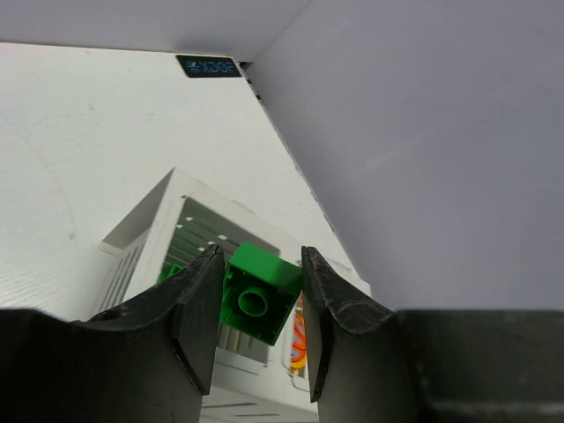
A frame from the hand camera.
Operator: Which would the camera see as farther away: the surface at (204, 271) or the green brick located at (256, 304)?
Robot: green brick located at (256, 304)
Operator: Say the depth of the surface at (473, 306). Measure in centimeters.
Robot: 49.3
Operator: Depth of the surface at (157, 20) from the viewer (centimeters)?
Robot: 36.7
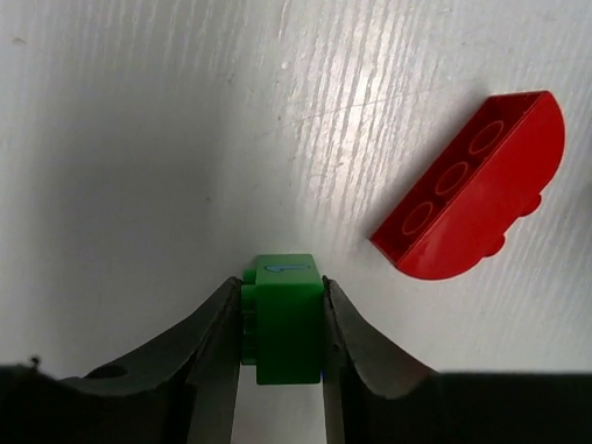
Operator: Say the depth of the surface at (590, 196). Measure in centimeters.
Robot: 16.3
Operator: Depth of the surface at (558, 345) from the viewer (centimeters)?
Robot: 17.6
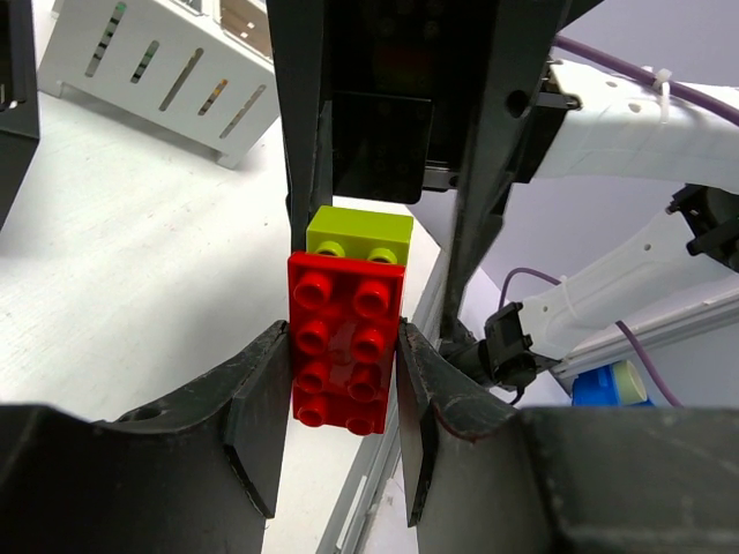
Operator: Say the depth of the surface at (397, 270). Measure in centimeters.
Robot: 12.2
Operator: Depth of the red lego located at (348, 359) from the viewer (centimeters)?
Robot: 13.7
